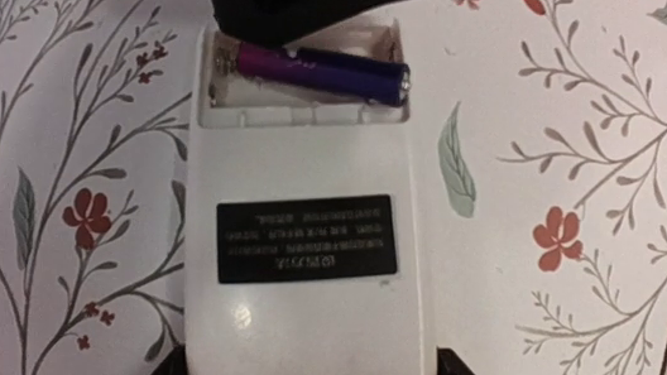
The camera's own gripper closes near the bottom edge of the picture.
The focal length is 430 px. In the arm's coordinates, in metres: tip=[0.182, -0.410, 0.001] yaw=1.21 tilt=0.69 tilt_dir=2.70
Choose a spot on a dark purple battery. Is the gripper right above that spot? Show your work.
Dark purple battery: at (310, 68)
Spot straight below the gripper: (314, 369)
Gap right in the image ~ -0.001 m
Gap up in the image ~ 0.070 m
Image right, in the arm's axes = (cos(yaw), sin(yaw)) = (cos(1.21), sin(1.21)) = (0.353, 0.936)
Image up, in the arm's axes = (-sin(yaw), cos(yaw)) = (-0.936, 0.353)
Move = gap right * image right + gap up * image up = -0.001 * (0.353, 0.936) + 0.070 * (-0.936, 0.353) = (-0.066, 0.024) m
Goal = tip + move = (0.182, -0.410) + (-0.066, 0.024) = (0.116, -0.386) m
Distance to move = sqrt((-0.066)**2 + 0.024**2) = 0.070 m
Lined up (within 0.02 m)? 0.070 >= 0.02, so no
